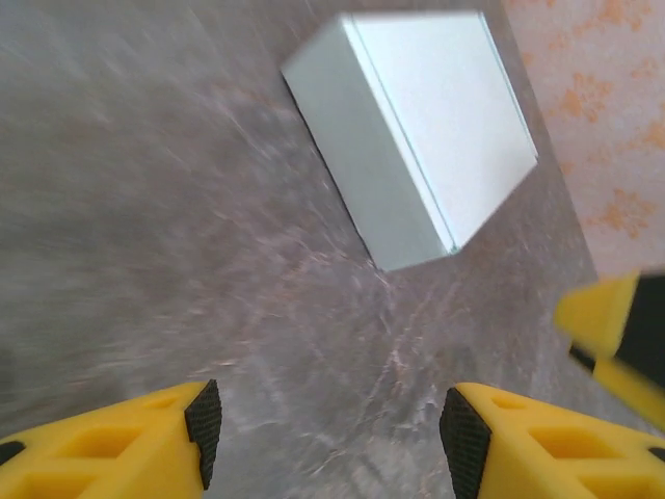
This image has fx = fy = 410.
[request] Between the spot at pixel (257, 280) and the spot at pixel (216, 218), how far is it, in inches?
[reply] Approximately 1.0 inches
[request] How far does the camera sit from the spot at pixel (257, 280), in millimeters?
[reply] Approximately 150 millimeters
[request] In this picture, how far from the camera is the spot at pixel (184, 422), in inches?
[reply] Approximately 2.9 inches
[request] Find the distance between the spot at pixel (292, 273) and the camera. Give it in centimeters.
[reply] Approximately 16.2 centimeters
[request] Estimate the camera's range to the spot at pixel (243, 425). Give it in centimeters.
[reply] Approximately 13.4 centimeters
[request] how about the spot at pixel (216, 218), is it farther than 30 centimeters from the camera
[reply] No
